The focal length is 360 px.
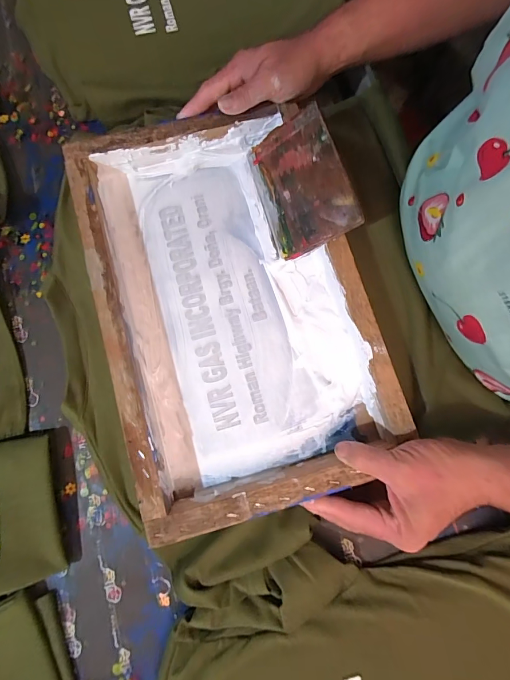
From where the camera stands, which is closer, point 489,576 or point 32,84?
point 489,576

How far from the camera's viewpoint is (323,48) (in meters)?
0.353

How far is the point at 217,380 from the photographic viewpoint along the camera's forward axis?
40.1 centimetres

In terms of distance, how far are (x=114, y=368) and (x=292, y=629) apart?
12.12 inches

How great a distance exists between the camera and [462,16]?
347 millimetres

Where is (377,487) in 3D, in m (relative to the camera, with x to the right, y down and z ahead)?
(0.115, 0.138, 0.361)

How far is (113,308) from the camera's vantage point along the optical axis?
14.25 inches

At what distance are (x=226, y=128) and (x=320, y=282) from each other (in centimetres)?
21.2

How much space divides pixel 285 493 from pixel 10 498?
283 mm

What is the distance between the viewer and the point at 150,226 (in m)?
0.415

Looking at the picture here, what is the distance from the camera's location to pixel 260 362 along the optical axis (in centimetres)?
40.6

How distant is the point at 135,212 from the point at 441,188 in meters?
0.331

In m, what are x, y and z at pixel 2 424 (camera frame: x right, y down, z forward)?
(-0.282, 0.092, 0.392)

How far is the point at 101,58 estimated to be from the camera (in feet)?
1.455

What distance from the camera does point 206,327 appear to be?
0.407 meters

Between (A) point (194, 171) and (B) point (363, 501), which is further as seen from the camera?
(A) point (194, 171)

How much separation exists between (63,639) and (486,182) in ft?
1.916

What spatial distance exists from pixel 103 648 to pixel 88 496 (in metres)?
0.148

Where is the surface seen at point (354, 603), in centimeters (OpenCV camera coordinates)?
(9.8, 26.2, 38.9)

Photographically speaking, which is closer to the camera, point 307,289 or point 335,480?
point 335,480

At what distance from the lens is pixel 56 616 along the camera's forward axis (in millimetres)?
386
